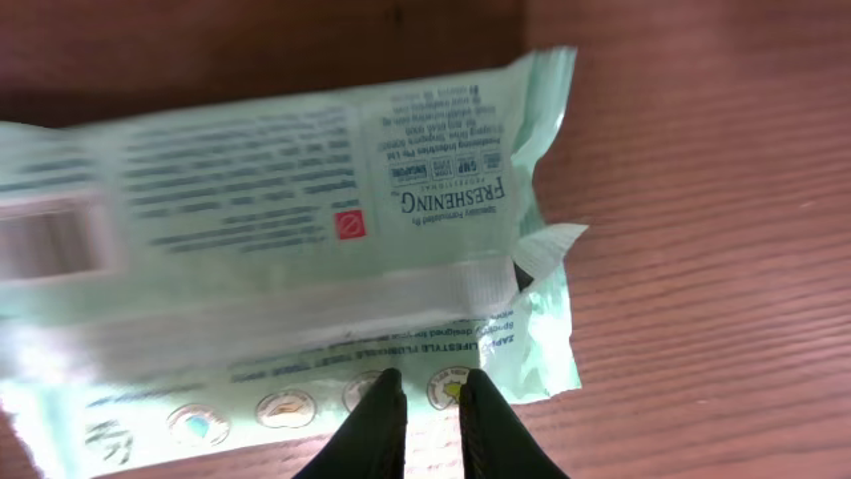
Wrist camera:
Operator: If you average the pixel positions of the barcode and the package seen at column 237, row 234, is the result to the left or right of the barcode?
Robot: right
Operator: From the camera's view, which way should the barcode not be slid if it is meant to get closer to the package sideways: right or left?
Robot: left
